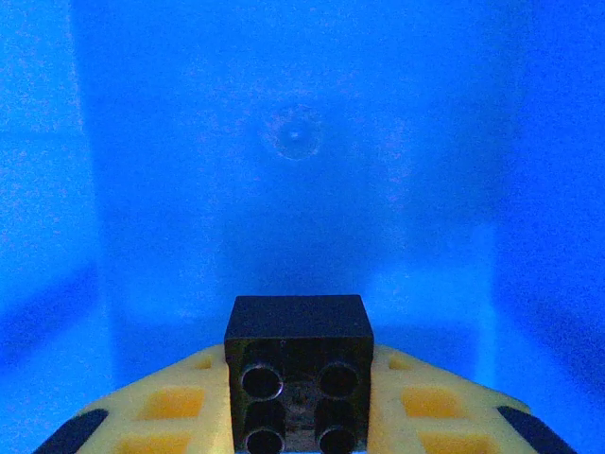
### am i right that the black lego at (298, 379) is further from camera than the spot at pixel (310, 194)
no

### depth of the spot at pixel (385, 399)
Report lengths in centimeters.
6.5

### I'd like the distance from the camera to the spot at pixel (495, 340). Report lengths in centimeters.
11.6

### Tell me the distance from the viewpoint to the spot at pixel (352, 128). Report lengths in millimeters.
111

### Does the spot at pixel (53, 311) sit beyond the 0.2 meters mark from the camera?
no

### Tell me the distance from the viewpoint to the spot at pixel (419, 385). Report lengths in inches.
2.8

